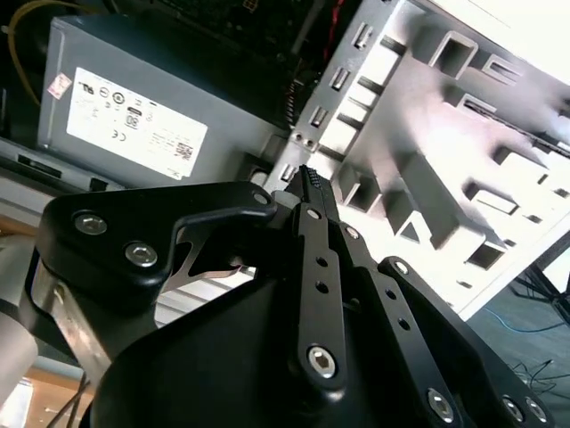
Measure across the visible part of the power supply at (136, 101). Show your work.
Actual size ≈ 14.1 cm
Endpoints: (44, 91), (284, 119)
Size in pixels = sqrt((284 - 44)^2 + (119 - 91)^2) = 242 px
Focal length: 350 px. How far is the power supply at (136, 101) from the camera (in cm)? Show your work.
Distance from the camera = focal length * actual size / size in pixels = 350 * 14.1 / 242 = 20.4 cm
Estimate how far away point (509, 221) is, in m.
0.413
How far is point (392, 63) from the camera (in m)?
0.330
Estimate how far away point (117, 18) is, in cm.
23.3
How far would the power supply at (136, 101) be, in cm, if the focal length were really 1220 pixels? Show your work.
Distance from the camera = focal length * actual size / size in pixels = 1220 * 14.1 / 242 = 71.1 cm
